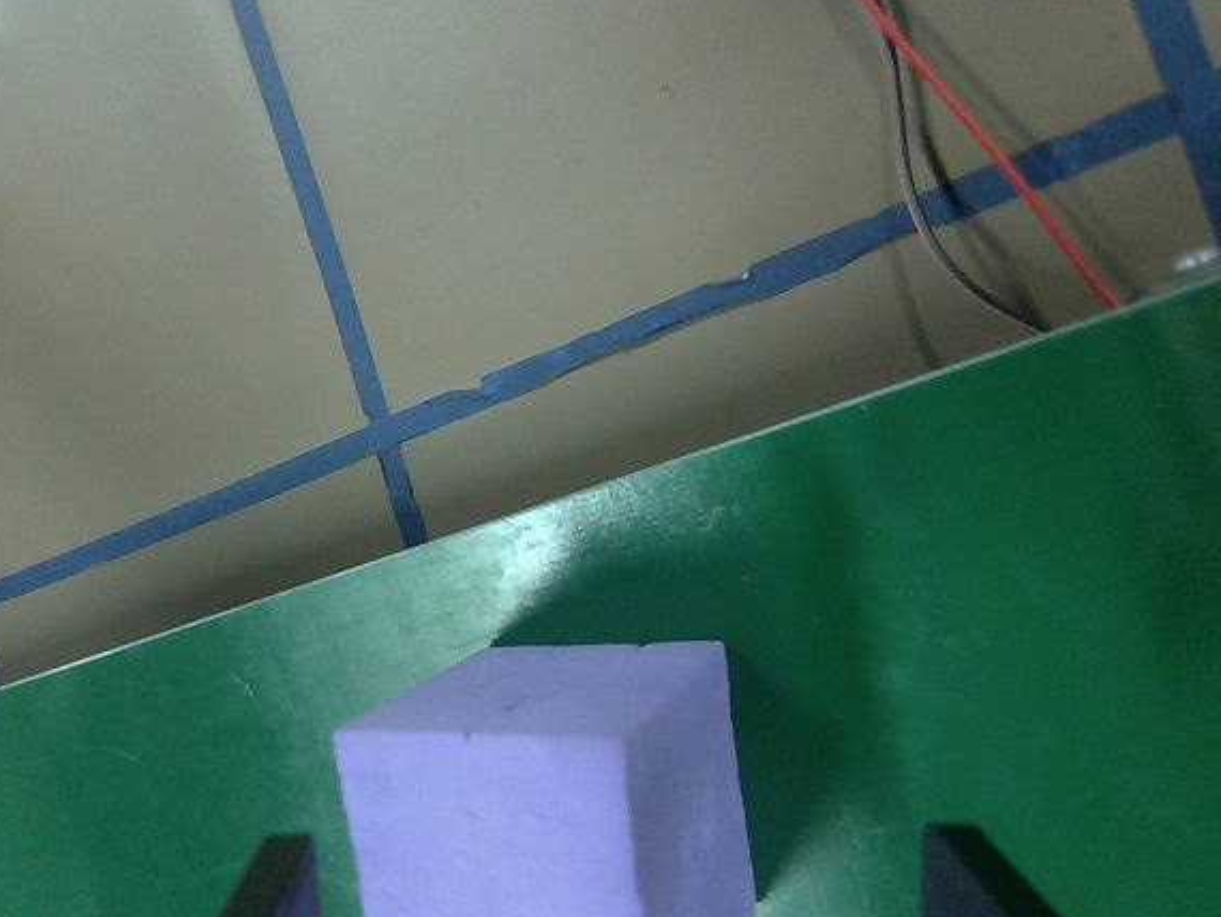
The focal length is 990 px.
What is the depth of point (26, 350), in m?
0.415
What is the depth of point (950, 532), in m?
0.187
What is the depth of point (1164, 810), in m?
0.176
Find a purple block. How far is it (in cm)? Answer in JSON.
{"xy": [543, 798], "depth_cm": 16.7}
